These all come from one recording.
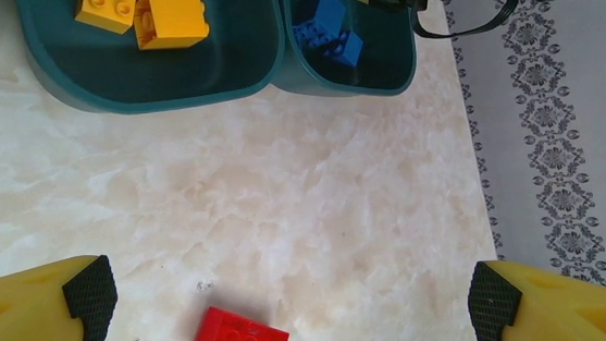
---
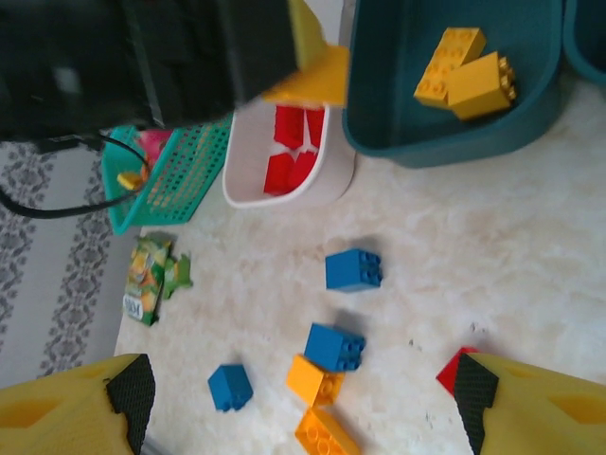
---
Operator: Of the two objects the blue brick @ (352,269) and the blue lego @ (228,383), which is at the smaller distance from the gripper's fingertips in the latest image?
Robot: blue brick
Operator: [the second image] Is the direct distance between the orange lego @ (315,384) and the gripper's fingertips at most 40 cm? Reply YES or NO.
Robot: YES
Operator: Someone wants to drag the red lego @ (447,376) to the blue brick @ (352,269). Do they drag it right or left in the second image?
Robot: left
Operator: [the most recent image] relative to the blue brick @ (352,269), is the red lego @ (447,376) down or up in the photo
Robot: down
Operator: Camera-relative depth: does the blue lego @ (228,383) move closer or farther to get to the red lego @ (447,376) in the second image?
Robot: closer
